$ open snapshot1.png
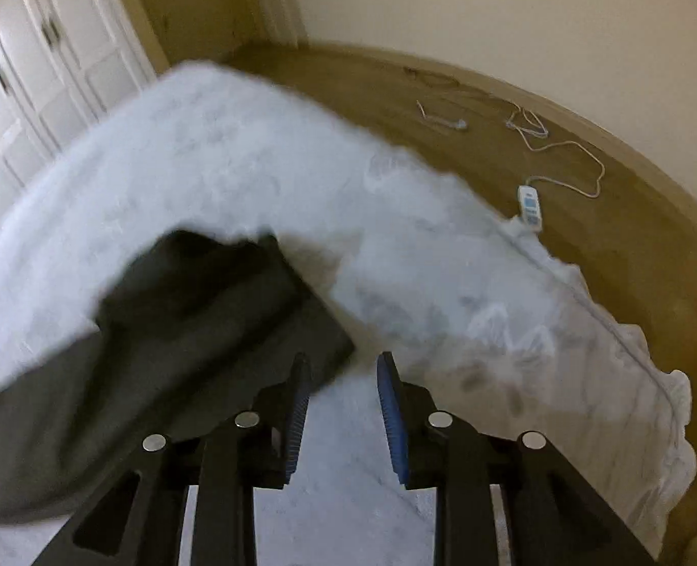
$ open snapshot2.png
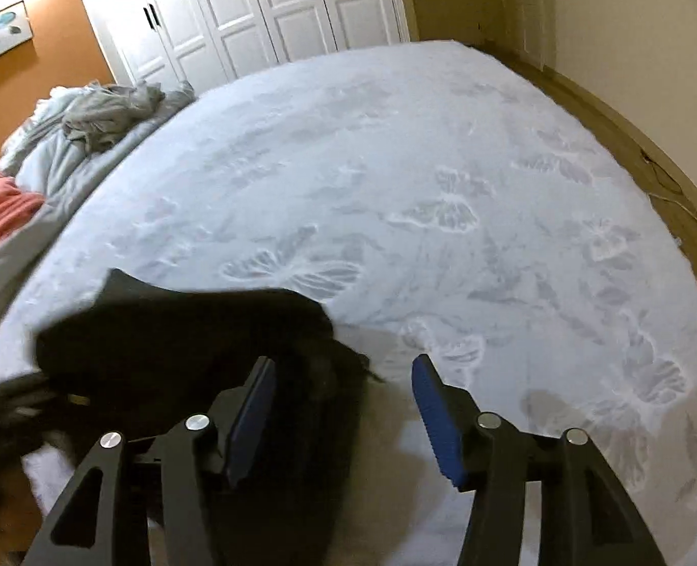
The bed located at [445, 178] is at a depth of 34.2 centimetres.
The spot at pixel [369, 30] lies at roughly 146.4 centimetres from the camera.
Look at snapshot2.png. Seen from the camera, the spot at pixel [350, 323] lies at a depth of 24.2 centimetres.
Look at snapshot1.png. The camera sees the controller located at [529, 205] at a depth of 77.1 centimetres.
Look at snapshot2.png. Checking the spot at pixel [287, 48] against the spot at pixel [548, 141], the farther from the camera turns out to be the spot at pixel [287, 48].
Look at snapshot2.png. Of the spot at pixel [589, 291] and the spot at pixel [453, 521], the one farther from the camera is the spot at pixel [589, 291].
